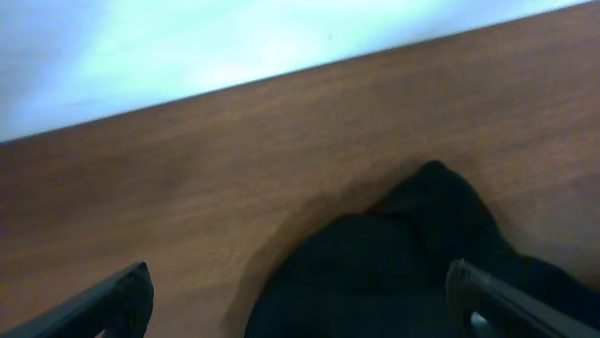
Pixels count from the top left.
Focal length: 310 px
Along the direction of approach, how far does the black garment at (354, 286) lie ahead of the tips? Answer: Around 8.9cm
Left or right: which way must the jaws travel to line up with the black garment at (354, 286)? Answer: Right
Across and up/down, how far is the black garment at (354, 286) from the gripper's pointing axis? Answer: Right: 4.0cm, then down: 10.0cm
